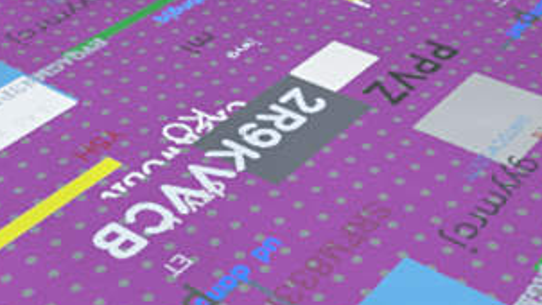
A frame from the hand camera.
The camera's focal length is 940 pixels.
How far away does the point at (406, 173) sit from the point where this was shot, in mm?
304
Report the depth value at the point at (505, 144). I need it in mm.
315
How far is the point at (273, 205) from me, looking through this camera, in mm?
293
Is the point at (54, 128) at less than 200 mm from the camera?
Nope.
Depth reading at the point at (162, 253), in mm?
276
